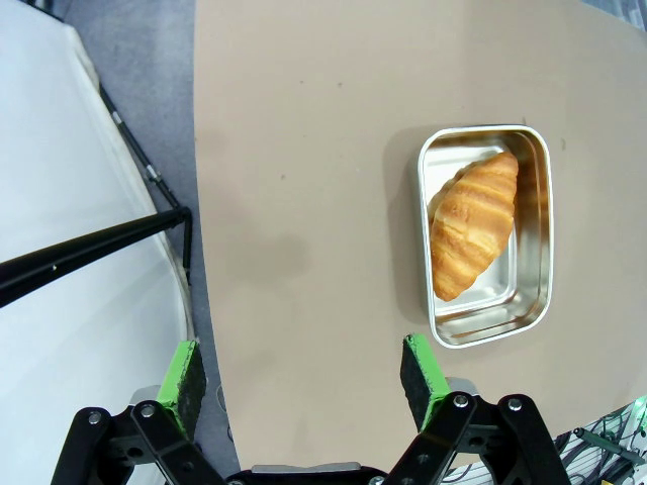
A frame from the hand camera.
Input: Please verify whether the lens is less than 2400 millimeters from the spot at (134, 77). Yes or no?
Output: Yes
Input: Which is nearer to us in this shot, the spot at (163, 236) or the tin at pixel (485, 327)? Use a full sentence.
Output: In the comparison between the spot at (163, 236) and the tin at pixel (485, 327), the closer to the camera is the tin at pixel (485, 327).
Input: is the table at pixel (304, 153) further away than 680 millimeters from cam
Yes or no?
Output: No
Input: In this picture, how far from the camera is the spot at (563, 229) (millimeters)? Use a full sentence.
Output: Along the camera's viewing axis, the spot at (563, 229) is 344 millimeters out.
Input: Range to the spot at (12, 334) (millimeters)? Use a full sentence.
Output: The range from the camera to the spot at (12, 334) is 459 millimeters.
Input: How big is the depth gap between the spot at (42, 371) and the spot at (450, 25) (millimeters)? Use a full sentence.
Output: The spot at (42, 371) sits deeper in the scene than the spot at (450, 25), by 204 millimeters.
